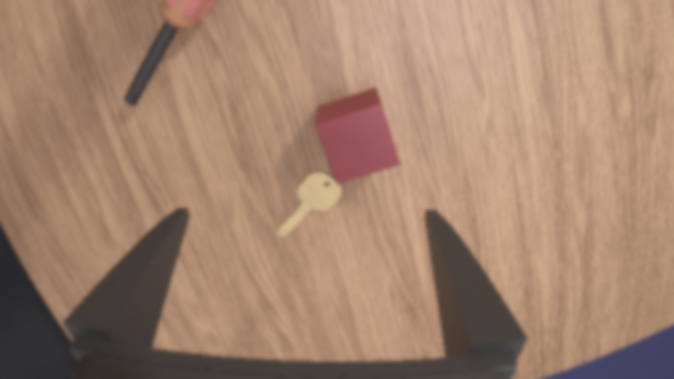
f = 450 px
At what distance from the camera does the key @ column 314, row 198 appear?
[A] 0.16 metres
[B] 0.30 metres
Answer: [B]
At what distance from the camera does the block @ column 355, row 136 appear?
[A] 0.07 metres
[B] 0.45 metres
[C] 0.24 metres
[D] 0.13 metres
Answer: [C]
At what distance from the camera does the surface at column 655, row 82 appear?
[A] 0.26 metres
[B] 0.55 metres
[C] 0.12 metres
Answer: [A]
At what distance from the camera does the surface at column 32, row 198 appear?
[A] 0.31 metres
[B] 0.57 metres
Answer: [A]
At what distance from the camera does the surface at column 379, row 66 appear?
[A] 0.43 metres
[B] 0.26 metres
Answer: [B]
